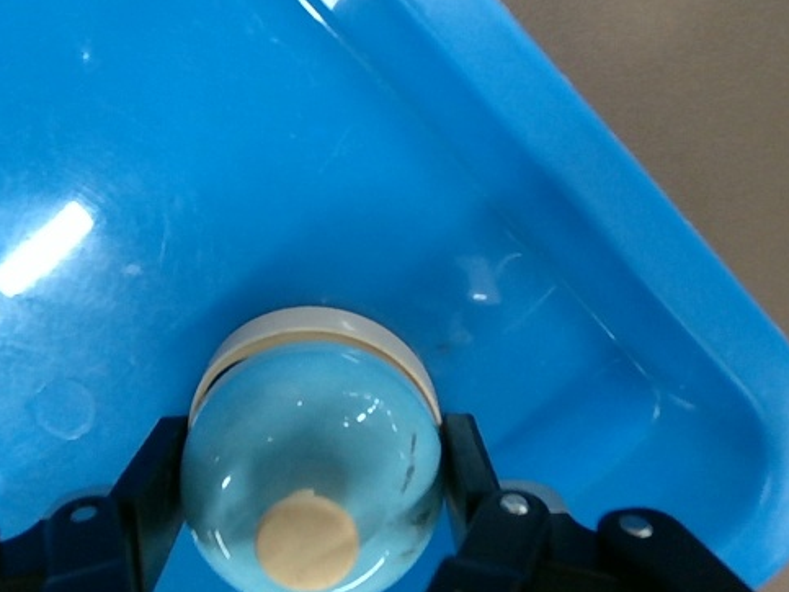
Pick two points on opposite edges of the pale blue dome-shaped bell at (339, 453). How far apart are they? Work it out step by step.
Physical span ≈ 5.2 cm
Edges: (183, 453), (441, 453)
Apparent span = 441 - 183 = 258 px
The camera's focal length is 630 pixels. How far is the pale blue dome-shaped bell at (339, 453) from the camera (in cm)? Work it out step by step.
Distance = focal length × physical span / apparent span = 630 × 5.2 / 258 = 12.7 cm
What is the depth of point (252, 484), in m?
0.118
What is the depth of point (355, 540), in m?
0.115
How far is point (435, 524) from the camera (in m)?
0.129
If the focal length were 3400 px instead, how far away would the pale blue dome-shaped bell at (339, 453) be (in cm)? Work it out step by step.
Distance = focal length × physical span / apparent span = 3400 × 5.2 / 258 = 68.5 cm
